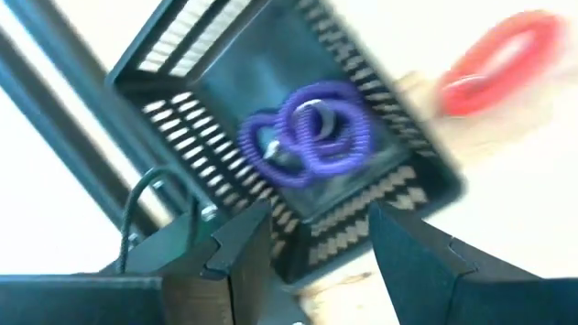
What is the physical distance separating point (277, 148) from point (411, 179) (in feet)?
0.28

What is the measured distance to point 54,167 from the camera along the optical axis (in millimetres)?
263

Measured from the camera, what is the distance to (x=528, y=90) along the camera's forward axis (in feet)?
0.52

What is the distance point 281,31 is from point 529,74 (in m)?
0.14

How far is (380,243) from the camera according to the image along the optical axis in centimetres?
9.2

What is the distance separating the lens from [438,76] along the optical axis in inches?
6.58

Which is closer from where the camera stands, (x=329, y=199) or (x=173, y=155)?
(x=173, y=155)

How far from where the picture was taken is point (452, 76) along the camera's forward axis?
0.16 metres

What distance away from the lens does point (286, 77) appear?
18.7 cm

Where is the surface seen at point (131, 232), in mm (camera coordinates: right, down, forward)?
(-129, 58, 242)

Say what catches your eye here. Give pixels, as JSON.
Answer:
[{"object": "black mesh basket", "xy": [188, 135]}]

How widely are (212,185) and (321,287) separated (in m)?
0.12

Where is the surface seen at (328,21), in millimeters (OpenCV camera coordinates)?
(18, -63, 132)

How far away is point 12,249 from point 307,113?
359 mm

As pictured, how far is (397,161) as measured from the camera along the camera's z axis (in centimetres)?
18.3

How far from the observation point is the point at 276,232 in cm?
18.7
